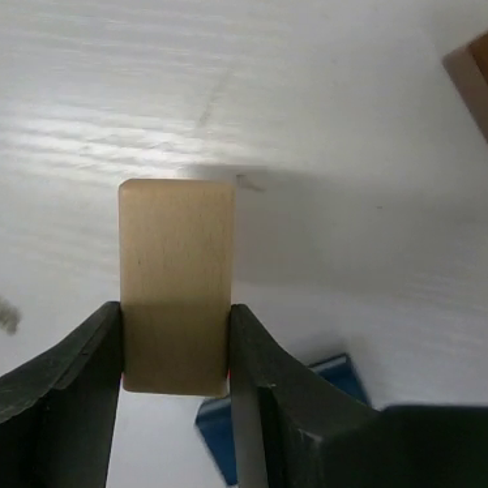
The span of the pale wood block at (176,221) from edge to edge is 2.9 centimetres.
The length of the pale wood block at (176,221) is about 5.8 centimetres.
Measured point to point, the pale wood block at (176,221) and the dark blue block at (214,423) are 8.8 centimetres apart.
